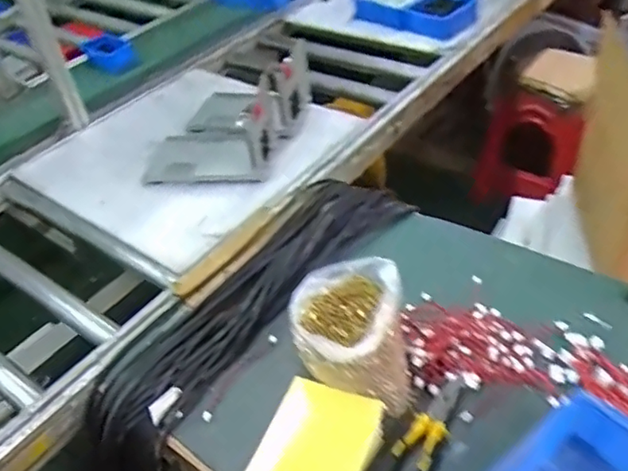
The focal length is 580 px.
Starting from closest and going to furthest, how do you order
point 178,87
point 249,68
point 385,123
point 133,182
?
point 133,182 → point 385,123 → point 178,87 → point 249,68

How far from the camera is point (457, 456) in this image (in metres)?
0.749

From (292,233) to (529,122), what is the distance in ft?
3.967

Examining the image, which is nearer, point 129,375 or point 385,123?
point 129,375

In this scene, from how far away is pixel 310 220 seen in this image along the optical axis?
3.575 ft

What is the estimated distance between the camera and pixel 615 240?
1.285m

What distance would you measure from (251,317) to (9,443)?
375mm

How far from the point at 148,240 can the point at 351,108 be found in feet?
2.635

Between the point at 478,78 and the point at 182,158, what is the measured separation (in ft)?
4.798

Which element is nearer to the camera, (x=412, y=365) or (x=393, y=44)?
(x=412, y=365)

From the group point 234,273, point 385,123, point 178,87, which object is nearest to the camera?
point 234,273

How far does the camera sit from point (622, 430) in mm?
680

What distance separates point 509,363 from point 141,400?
1.713 ft

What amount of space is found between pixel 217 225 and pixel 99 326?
0.295 metres

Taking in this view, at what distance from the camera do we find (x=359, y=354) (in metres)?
0.737

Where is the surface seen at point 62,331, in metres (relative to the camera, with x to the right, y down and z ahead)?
(-0.529, 0.201, 1.221)

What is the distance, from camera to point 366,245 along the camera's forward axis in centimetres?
106.0

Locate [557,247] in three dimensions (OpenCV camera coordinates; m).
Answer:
(0.603, 0.030, 1.436)

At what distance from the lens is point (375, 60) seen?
177.1 centimetres

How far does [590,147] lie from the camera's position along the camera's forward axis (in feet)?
4.775

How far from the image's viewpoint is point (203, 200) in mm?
1177

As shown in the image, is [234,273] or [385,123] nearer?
[234,273]

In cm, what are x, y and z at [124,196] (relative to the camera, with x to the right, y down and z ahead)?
(-40.3, -8.2, 123.4)
